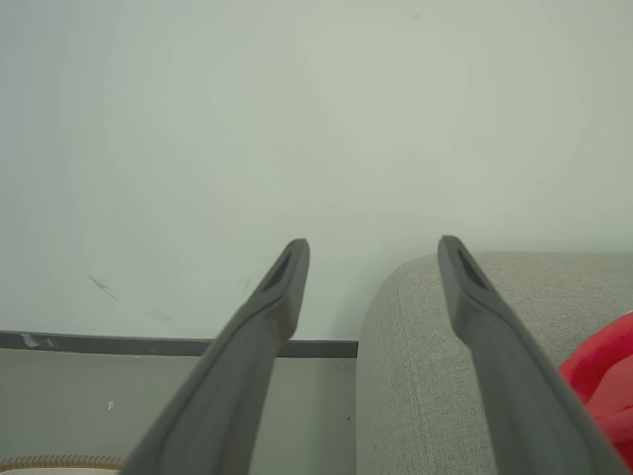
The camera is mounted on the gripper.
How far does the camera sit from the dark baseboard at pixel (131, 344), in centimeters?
68.2 centimeters
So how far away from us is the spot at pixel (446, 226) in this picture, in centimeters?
47.2 centimeters
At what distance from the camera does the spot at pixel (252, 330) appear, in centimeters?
7.5 centimeters
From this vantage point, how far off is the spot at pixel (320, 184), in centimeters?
46.1 centimeters
